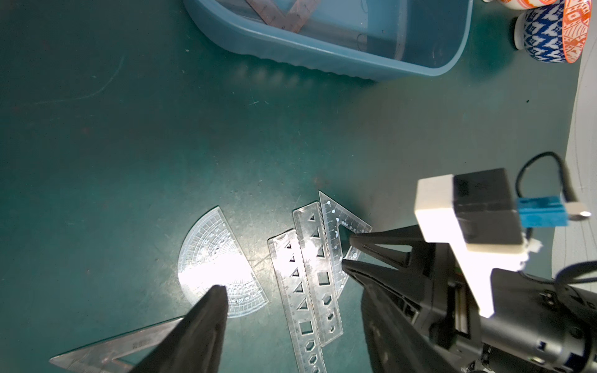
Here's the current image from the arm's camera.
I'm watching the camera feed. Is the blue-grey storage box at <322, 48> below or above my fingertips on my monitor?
Above.

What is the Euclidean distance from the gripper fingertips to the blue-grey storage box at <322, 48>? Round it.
Approximately 13cm.

